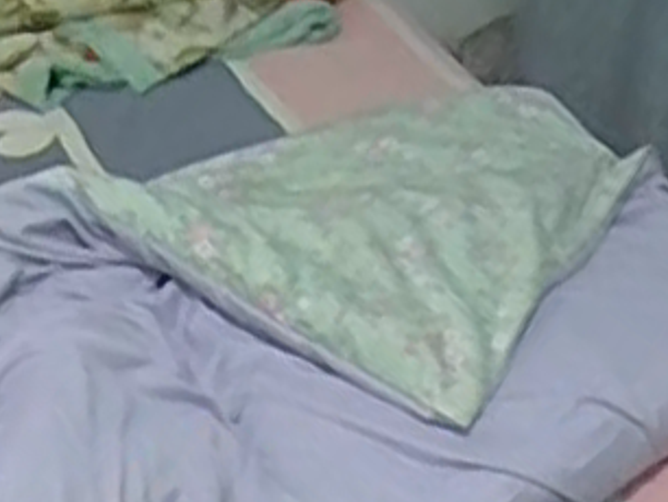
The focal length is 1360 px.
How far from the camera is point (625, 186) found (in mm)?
1373

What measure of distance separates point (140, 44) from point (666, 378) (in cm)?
80.0

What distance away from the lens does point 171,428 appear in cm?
102.8

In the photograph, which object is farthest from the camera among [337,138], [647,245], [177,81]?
[177,81]

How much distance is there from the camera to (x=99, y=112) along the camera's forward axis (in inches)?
63.92

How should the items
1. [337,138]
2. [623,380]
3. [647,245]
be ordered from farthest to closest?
[337,138], [647,245], [623,380]

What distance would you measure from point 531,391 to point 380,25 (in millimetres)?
726

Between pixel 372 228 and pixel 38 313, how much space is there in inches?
12.30

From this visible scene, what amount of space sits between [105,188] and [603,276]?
1.517 ft

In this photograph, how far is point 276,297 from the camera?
1198 mm

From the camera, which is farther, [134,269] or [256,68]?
[256,68]

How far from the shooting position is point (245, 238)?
124.5cm

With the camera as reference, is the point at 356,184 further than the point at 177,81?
No

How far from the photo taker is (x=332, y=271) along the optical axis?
4.018 ft

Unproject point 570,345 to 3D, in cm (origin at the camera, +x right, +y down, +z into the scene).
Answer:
(20.2, 8.1, 114.5)

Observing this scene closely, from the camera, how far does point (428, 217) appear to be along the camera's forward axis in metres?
1.288

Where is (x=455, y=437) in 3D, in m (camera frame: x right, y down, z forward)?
(0.100, 0.155, 1.118)

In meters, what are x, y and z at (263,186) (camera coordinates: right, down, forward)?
(-0.071, -0.065, 1.400)

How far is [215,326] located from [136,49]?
54.9 centimetres

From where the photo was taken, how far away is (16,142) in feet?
5.181

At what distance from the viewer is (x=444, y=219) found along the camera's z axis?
1.280 m

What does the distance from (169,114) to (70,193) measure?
1.265ft

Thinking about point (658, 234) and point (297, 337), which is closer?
point (297, 337)
